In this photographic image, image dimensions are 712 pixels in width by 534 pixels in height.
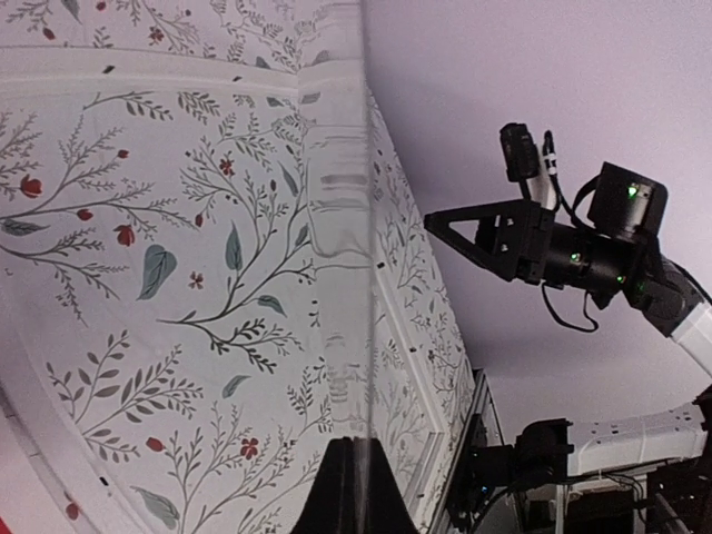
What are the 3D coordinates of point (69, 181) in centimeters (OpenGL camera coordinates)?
(-13.7, 3.9, -14.6)

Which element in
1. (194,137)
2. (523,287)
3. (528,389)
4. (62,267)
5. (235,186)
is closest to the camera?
(62,267)

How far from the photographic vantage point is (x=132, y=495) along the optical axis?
5.16 inches

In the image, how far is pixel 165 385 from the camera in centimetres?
16.7

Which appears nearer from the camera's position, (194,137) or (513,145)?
(194,137)

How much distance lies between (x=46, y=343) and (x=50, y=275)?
30 millimetres

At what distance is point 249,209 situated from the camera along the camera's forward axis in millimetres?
257

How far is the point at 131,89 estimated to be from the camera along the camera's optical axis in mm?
187

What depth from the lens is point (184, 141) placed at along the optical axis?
0.712ft

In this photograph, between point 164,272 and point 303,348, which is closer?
point 164,272

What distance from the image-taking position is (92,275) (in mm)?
149

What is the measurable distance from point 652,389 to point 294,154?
0.72 m

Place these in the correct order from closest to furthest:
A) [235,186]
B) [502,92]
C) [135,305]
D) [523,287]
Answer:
[135,305] < [235,186] < [502,92] < [523,287]

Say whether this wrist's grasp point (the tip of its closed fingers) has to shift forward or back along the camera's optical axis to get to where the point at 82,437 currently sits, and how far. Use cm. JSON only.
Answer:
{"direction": "forward", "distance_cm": 2.9}

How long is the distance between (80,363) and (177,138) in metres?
0.15

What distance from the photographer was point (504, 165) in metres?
0.55

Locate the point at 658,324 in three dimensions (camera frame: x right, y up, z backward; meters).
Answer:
(0.294, -0.061, -0.281)

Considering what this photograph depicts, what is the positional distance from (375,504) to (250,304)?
0.614 feet

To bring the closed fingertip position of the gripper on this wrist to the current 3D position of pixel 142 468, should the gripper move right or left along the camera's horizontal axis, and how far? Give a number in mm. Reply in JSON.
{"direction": "left", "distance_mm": 98}

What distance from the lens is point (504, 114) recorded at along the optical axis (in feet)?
1.74

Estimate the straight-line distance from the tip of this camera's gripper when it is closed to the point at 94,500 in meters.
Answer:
0.12

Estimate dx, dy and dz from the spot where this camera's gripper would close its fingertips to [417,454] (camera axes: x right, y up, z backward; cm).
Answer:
(6.9, -15.5, -27.4)

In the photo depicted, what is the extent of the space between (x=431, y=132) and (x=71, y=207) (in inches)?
21.39

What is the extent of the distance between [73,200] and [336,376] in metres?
0.22

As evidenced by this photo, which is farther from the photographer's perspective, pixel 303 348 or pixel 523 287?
pixel 523 287

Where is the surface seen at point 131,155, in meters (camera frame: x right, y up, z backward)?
(-0.123, 0.059, -0.181)

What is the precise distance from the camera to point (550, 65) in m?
0.48
